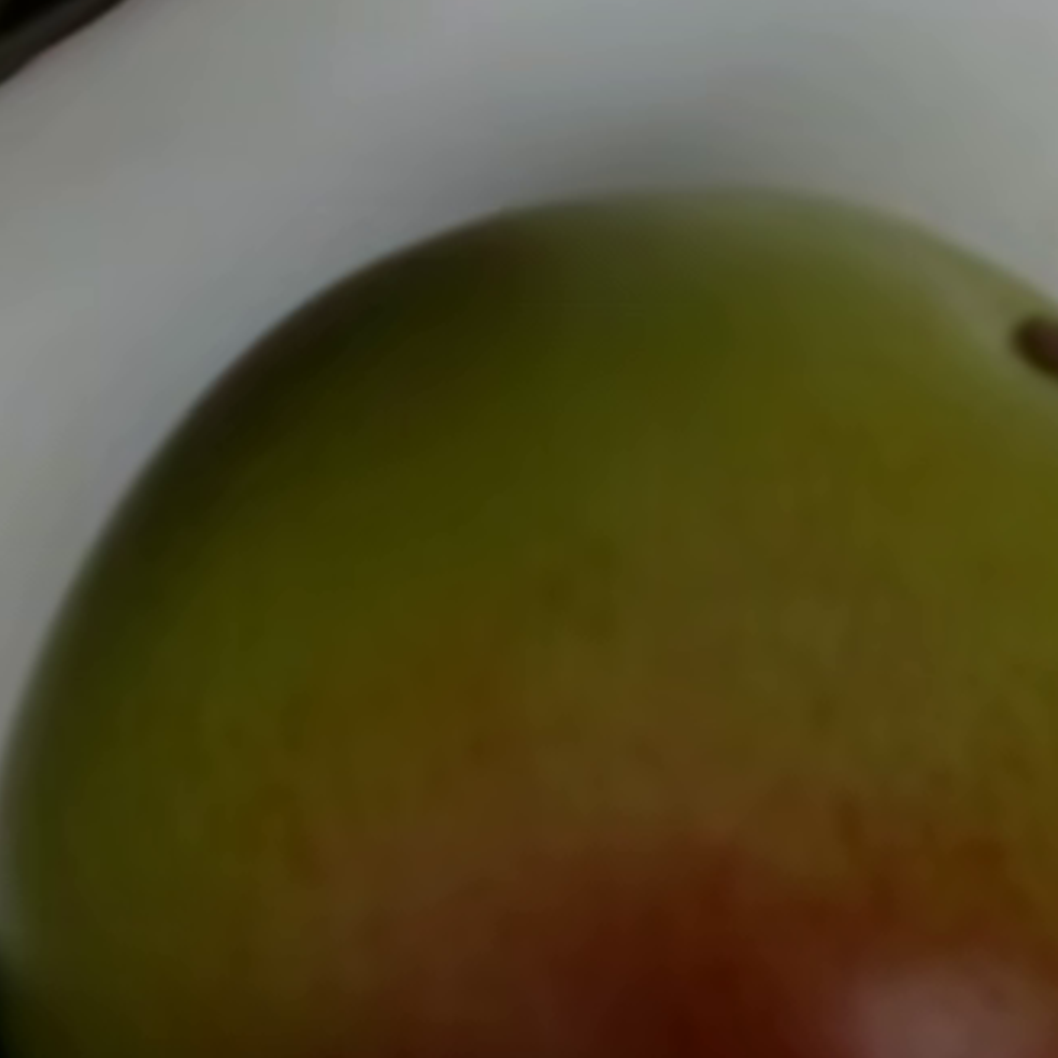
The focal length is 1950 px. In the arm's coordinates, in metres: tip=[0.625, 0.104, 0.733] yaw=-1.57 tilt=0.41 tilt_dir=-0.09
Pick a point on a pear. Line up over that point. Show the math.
Pear: at (753, 685)
Spot straight below the gripper: (782, 850)
Error right in the picture ≈ -0.004 m
Error up in the picture ≈ 0.018 m
Picture right, in the arm's axes = (cos(yaw), sin(yaw)) = (cos(-1.57), sin(-1.57)) = (0.001, -1.000)
Picture up, in the arm's axes = (-sin(yaw), cos(yaw)) = (1.000, 0.001)
Move = error right · picture right + error up · picture up = -0.004 · (0.001, -1.000) + 0.018 · (1.000, 0.001) = (0.018, 0.004) m
Goal = tip + move = (0.625, 0.104) + (0.018, 0.004) = (0.643, 0.108) m
Distance to move = √(0.018² + 0.004²) = 0.018 m
Lined up before the move (within 0.02 m)? 0.018 < 0.02, so yes
